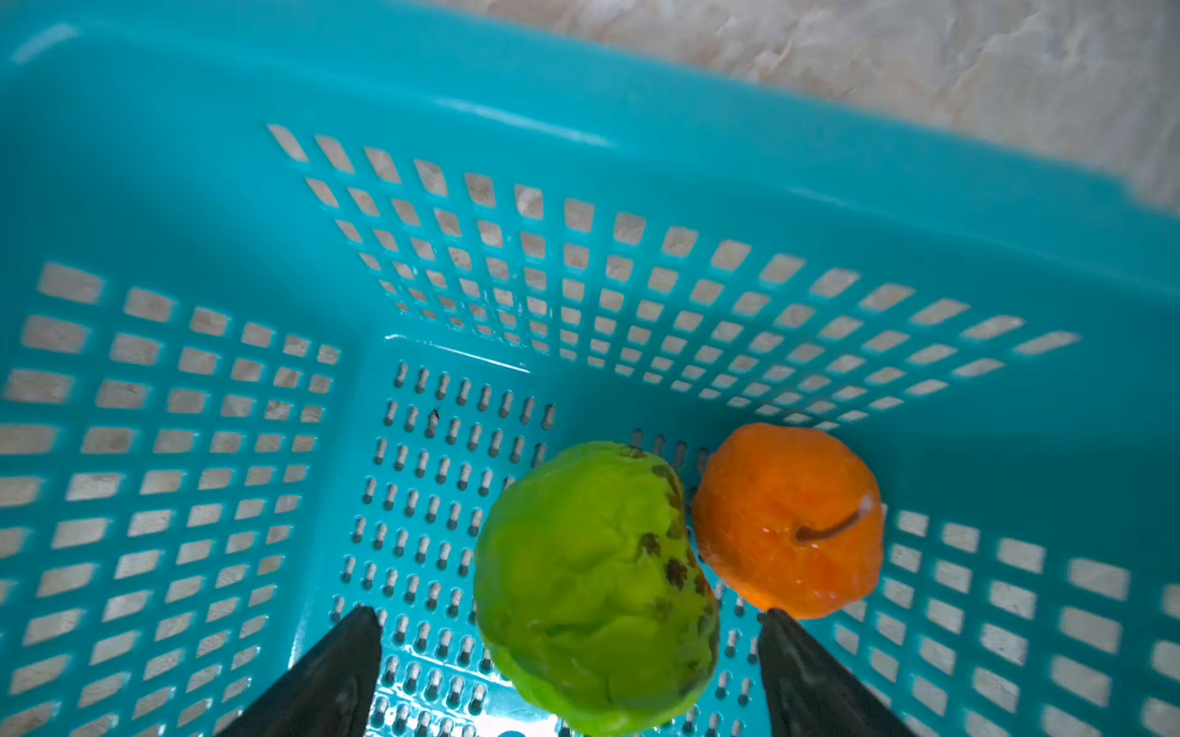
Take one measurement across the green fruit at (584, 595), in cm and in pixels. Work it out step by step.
Physical size ≈ 6.1 cm
Edges: (479, 629), (698, 560)
Size in pixels = sqrt((698 - 479)^2 + (629 - 560)^2) = 230 px
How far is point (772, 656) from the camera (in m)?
0.083
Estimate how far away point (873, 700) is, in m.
0.065
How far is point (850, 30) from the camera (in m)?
0.175
